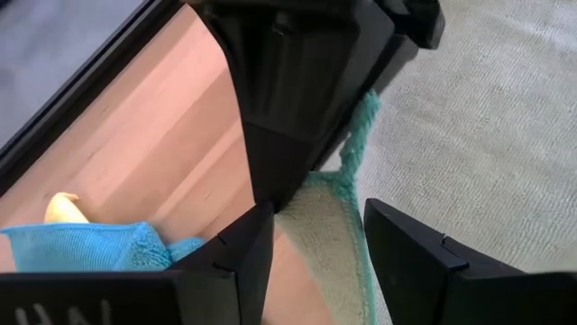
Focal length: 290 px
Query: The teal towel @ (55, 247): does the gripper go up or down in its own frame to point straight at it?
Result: It's down in the gripper's frame.
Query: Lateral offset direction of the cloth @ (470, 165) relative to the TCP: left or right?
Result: Right, I think.
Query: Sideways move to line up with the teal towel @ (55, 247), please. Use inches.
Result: Just about 7.7 inches to the left.
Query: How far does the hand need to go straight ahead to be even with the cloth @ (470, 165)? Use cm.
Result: Roughly 8.5 centimetres.
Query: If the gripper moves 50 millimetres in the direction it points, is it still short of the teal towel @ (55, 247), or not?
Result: yep
